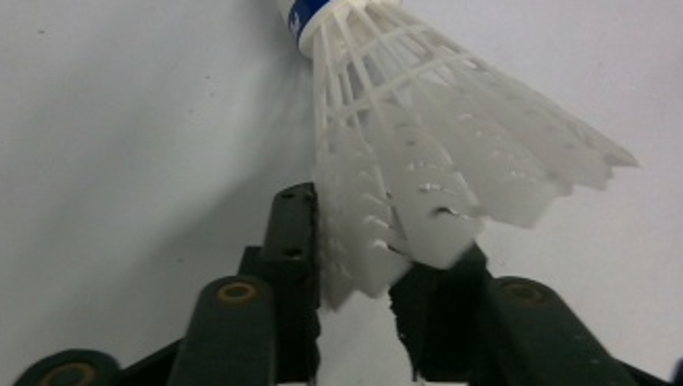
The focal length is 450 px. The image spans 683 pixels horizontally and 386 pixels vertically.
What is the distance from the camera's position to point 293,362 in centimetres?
7.2

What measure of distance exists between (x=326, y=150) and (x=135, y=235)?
0.177ft

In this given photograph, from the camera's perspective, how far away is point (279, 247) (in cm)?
7.5

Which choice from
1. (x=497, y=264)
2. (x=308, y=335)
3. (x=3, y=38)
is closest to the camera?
(x=308, y=335)

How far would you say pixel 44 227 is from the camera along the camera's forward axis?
0.099 m

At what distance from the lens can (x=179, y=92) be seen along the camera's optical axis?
0.107m

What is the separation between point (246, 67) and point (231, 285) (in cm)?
6.2

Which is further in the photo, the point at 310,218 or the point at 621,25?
the point at 621,25

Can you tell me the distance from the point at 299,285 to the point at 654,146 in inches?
4.92

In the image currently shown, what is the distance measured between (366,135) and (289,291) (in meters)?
0.029

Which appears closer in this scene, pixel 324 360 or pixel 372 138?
pixel 372 138

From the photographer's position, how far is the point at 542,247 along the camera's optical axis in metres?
0.131

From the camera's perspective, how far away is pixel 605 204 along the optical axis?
0.136 meters

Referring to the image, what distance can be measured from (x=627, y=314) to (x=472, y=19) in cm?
9.8

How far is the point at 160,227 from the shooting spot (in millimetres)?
105

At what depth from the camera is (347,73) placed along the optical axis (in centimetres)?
8.1

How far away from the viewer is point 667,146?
14.2 centimetres

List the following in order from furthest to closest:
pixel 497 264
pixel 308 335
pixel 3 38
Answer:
pixel 497 264 > pixel 3 38 > pixel 308 335

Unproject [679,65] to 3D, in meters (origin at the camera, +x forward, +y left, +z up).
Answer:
(0.143, -0.101, 0.038)

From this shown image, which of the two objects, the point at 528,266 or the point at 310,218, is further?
the point at 528,266

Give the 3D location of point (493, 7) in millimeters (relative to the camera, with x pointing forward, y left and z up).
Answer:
(128, -41, 51)

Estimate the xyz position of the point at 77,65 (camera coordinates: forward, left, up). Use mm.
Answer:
(101, 61, 30)

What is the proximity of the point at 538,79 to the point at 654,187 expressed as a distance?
0.050 m
